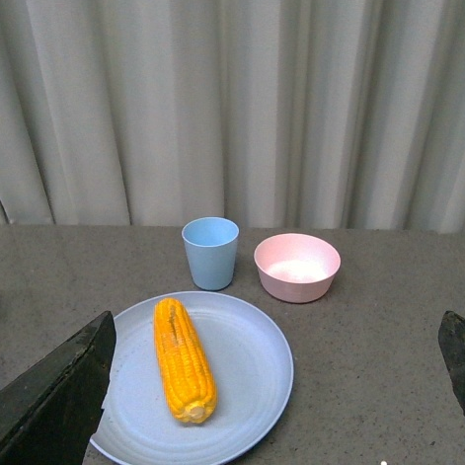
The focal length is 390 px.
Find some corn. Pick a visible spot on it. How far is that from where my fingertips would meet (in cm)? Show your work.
Where the fingertips would meet: at (268, 321), depth ≈ 10.0 cm
Corn: at (185, 371), depth ≈ 37.2 cm
Ahead = object depth − fingertip depth = 37.2 − 10.0 = 27.2 cm
Right of the fingertips ≈ -5.7 cm
Down from the fingertips ≈ 10.9 cm
Straight-line distance = √(ahead² + right² + down²) = √(27.2² + (-5.7)² + 10.9²) = 29.9 cm
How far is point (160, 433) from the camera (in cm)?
36.8
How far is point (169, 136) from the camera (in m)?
0.632
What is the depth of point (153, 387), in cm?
41.3
